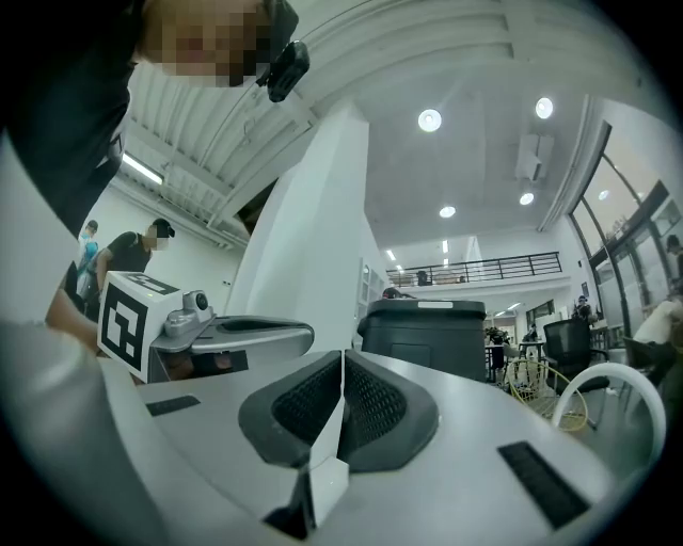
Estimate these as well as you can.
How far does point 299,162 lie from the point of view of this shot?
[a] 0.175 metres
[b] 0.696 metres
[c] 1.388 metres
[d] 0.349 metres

[c] 1.388 metres

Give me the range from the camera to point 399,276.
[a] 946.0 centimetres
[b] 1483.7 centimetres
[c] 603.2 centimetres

[c] 603.2 centimetres

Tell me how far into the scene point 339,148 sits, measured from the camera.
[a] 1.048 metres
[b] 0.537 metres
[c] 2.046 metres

[b] 0.537 metres

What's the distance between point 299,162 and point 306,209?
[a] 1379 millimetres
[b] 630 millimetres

[a] 1379 millimetres

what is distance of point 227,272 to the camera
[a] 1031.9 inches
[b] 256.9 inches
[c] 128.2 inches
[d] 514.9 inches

[c] 128.2 inches

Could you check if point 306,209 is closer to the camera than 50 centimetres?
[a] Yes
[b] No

[a] Yes

